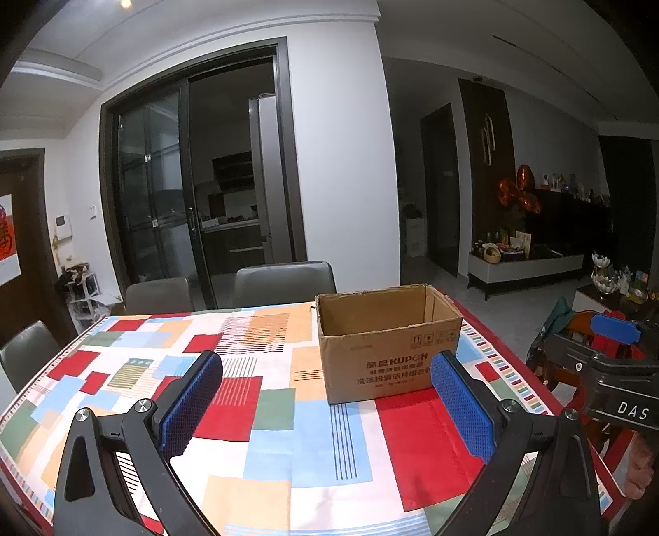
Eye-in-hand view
<question>From this vantage point, how far off is the patchwork tablecloth near (255, 412)? Give it in metres. Format: JSON</question>
<answer>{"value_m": 0.40}</answer>
<question>Depth estimate for the open brown cardboard box near (387, 342), please. Give it in metres. Format: JSON</question>
<answer>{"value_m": 0.36}</answer>
<question>How far is the point at (367, 395) from where the picture was taken? Give it in metres. Format: JSON</question>
<answer>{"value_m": 0.40}</answer>
<question>How far back from the lens is the point at (517, 238)? Give it in metres. Format: JSON</question>
<answer>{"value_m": 2.13}</answer>
<question>Find the depth of the point at (267, 177). Give it in metres. Format: JSON</question>
<answer>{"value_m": 1.57}</answer>
<question>The point at (374, 138) — depth? Give it in metres. Format: JSON</question>
<answer>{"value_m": 1.33}</answer>
<question>What's the depth to the point at (508, 245)? Give it in metres. Format: JSON</question>
<answer>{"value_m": 2.17}</answer>
